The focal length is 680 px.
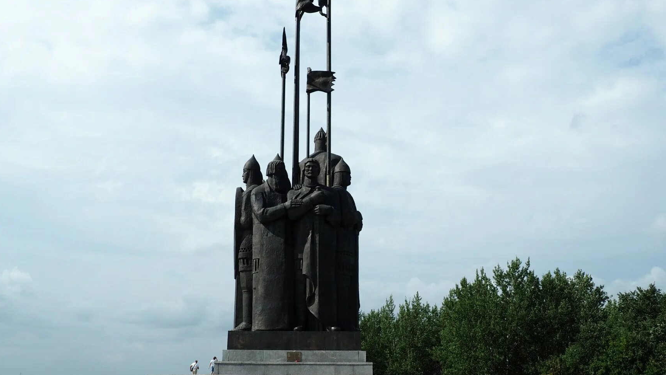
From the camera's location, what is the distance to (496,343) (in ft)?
125

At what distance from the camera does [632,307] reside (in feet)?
133

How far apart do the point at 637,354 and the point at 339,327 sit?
67.3 feet

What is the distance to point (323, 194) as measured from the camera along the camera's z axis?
56.2 ft

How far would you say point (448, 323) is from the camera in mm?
39785

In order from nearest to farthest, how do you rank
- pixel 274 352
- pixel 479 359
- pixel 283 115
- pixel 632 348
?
pixel 274 352, pixel 283 115, pixel 632 348, pixel 479 359

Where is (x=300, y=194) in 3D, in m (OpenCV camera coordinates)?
(-0.82, 0.19, 17.24)

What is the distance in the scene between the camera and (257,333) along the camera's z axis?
16563 millimetres

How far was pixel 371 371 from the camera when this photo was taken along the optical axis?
1581 centimetres

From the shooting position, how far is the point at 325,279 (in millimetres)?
16888

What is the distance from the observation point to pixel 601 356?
108ft

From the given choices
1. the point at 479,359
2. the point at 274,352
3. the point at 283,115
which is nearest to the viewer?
the point at 274,352

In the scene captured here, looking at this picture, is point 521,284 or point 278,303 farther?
point 521,284

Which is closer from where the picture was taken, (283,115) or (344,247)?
(344,247)

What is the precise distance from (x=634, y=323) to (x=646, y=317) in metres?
1.47

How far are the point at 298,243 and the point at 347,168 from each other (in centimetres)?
314

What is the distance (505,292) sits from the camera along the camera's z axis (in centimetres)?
3966

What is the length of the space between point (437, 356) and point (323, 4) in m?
26.3

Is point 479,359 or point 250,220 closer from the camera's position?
point 250,220

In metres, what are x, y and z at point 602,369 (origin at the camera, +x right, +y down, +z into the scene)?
(12.48, 8.44, 32.19)

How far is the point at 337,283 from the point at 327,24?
7.90m

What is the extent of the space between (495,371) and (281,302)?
2471 centimetres

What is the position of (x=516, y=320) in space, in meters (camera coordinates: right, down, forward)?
(10.11, 7.29, 38.06)
